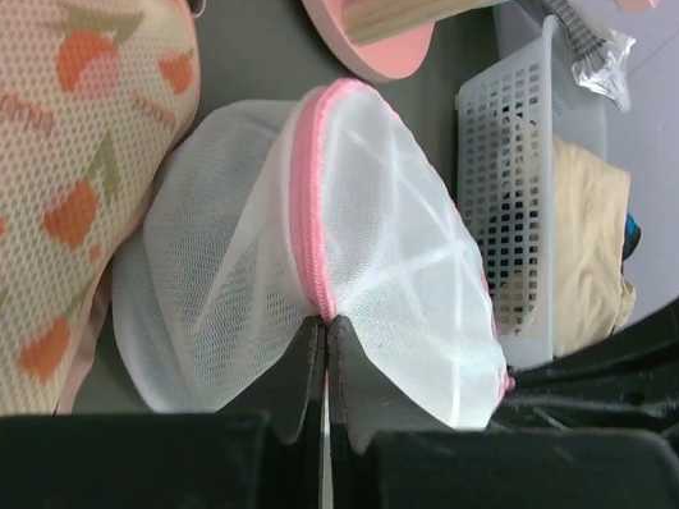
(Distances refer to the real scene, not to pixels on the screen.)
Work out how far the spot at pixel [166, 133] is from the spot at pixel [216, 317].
The distance is about 88 millimeters.

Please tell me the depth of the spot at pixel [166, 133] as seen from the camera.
203 millimeters or so.

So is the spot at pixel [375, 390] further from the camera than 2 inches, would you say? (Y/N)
Y

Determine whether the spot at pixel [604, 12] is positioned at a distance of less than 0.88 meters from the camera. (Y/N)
Y

